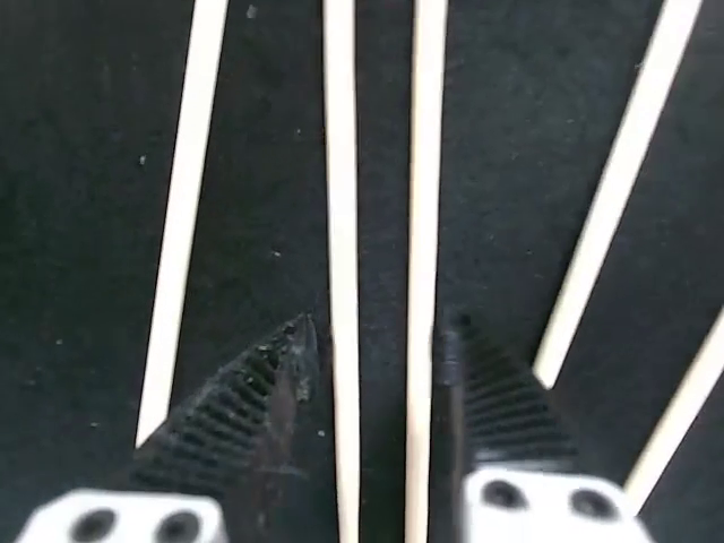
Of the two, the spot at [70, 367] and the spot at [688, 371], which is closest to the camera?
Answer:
the spot at [70, 367]
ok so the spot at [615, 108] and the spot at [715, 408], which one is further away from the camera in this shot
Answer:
the spot at [715, 408]
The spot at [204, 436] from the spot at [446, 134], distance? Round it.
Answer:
8 cm
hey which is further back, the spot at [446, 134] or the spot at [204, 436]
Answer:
the spot at [446, 134]
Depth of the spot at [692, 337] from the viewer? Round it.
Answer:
13 cm
